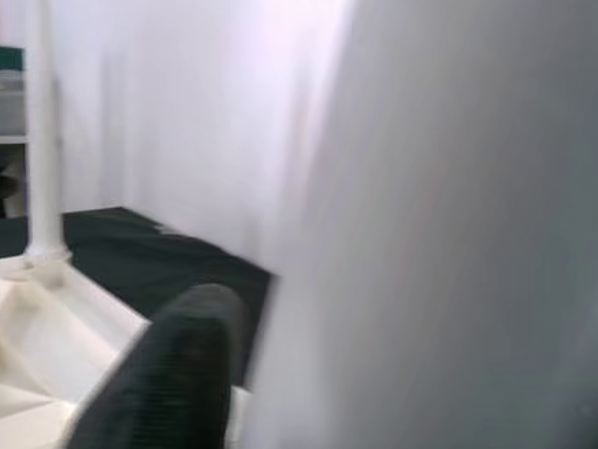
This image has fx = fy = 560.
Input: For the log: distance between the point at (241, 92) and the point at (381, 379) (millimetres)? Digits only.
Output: 798
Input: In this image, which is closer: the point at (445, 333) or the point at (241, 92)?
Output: point at (445, 333)
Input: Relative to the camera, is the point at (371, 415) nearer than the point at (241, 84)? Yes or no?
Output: yes
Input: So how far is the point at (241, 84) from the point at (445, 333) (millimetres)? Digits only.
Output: 797
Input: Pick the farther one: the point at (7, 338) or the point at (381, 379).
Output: point at (7, 338)
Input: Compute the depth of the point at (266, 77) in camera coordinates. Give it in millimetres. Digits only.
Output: 815
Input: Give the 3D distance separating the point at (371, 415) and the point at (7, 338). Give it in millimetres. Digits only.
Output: 519
